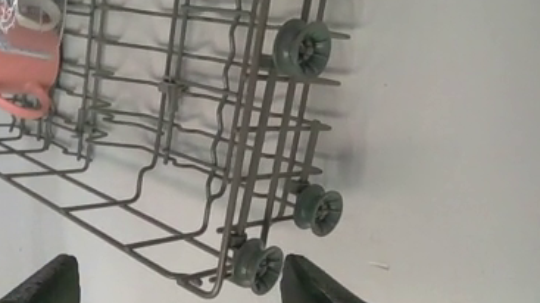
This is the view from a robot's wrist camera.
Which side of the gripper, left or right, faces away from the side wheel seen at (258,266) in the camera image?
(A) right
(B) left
(B) left
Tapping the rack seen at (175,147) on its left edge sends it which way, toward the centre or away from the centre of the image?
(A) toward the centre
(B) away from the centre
(A) toward the centre
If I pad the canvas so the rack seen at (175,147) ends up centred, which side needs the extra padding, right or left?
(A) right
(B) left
(B) left
